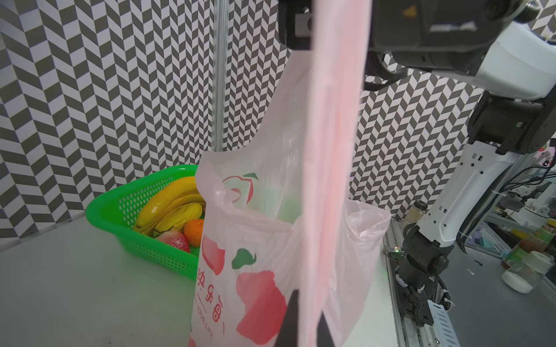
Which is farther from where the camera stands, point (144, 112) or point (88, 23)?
point (144, 112)

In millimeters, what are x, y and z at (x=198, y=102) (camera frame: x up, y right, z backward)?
(275, -336, -663)

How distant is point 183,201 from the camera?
44.4 centimetres

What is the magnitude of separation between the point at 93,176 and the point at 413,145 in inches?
34.63

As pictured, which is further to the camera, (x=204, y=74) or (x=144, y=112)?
(x=204, y=74)

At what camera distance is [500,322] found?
45.7cm

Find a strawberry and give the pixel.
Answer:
(175, 240)

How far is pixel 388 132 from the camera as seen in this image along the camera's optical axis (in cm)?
64.0

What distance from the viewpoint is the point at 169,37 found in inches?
20.20

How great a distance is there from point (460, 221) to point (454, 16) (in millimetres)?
418

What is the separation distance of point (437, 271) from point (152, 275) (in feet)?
1.88

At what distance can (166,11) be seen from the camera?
1.598 feet

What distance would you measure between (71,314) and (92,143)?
1.058ft

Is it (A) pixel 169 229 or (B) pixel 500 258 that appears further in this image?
(B) pixel 500 258

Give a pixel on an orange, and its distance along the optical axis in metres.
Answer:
(194, 231), 0.405 metres

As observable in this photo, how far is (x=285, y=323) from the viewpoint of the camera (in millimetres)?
67

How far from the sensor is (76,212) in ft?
1.43

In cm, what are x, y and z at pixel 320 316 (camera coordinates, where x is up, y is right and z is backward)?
(-4.6, 0.8, -7.4)

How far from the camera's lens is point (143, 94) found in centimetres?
49.6
